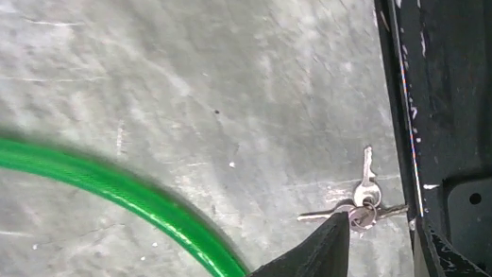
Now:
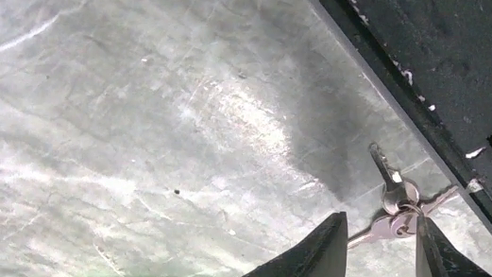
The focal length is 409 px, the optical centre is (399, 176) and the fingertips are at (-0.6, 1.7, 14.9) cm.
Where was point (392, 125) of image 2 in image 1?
[387, 140]
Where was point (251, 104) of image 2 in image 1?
[309, 79]
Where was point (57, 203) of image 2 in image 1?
[124, 76]
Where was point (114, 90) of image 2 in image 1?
[231, 25]
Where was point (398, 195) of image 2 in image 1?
[366, 193]
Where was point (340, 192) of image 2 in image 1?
[328, 172]
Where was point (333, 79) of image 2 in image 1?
[368, 91]
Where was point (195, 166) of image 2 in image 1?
[243, 101]
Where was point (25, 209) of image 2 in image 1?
[97, 68]
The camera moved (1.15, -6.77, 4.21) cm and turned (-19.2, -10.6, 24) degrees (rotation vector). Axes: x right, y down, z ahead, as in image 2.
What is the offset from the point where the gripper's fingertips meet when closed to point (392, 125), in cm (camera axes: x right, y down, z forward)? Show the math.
Same point in image 1: (387, 140)
Lens distortion: small
Without the rotation = (387, 140) rotated by (19.2, 10.6, -24) degrees = (418, -13)
Shift in y = -13 - 125 = -138 px
Pixels from centre = -13 - 176 = -189 px
Depth = (focal length × move down - pixels from centre × move ahead) / shift = (409 × (-6.77) - (-189) × 4.21) / (-138) = (-2768.93 - (-795.69)) / (-138) = -1973.24 / (-138) = 14.3 cm
Right of the camera = (x - centre x) × depth / focal length = (392 - 399) × 14.3 / 409 = -0.2 cm
Down from the camera = (y - centre y) × depth / focal length = (125 - 176) × 14.3 / 409 = -1.8 cm
Offset = (right, down, depth) - fingertips = (-0.2, -1.8, 14.3) - (-0.6, 1.7, 14.9) = (0.4, -3.5, -0.6) cm
Between the fingers? no
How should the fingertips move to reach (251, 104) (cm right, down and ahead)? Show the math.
Same point in image 1: (309, 79)
Lens distortion: small
Without the rotation = (309, 79) rotated by (19.2, 10.6, -24) degrees = (313, -38)
Shift in y = -38 - 104 = -142 px
Pixels from centre = -38 - 176 = -214 px
Depth = (focal length × move down - pixels from centre × move ahead) / shift = (409 × (-6.77) - (-214) × 4.21) / (-142) = (-2768.93 - (-900.94)) / (-142) = -1867.99 / (-142) = 13.2 cm
Right of the camera = (x - centre x) × depth / focal length = (251 - 399) × 13.2 / 409 = -4.8 cm
Down from the camera = (y - centre y) × depth / focal length = (104 - 176) × 13.2 / 409 = -2.3 cm
Offset = (right, down, depth) - fingertips = (-4.8, -2.3, 13.2) - (-0.6, 1.7, 14.9) = (-4.2, -4.0, -1.7) cm
Between the fingers? no
